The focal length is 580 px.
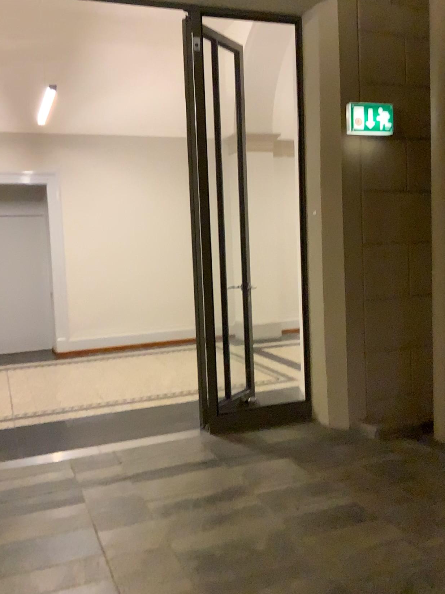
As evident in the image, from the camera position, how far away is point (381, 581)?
2.42 metres

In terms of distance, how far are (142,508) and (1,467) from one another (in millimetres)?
1192

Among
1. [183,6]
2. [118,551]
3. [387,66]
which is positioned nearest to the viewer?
[118,551]

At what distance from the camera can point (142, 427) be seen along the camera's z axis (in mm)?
4424

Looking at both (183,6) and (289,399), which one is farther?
(289,399)

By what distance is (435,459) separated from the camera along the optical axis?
12.2 feet

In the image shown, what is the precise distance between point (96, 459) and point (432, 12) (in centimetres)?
370

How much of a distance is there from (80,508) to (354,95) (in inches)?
130

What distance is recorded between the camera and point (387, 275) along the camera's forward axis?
4433mm

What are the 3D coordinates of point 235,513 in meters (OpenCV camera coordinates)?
(0.07, 1.13, 3.05)

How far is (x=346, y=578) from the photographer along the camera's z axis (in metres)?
2.45

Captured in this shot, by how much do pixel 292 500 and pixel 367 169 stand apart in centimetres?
244

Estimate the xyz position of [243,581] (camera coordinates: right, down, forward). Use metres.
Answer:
(0.09, 1.19, 2.45)

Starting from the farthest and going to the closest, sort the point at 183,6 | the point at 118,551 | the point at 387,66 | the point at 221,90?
the point at 221,90, the point at 387,66, the point at 183,6, the point at 118,551

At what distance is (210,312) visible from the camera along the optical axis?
14.2 ft

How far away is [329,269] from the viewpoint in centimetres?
433

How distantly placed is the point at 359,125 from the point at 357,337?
156 centimetres

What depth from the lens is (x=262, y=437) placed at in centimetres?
419

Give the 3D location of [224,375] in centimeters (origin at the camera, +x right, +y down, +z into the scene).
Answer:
(1, 61, 450)

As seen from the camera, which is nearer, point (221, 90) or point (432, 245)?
point (432, 245)

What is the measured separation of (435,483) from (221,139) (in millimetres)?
2955

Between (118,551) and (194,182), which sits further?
(194,182)

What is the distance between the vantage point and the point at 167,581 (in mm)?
2467
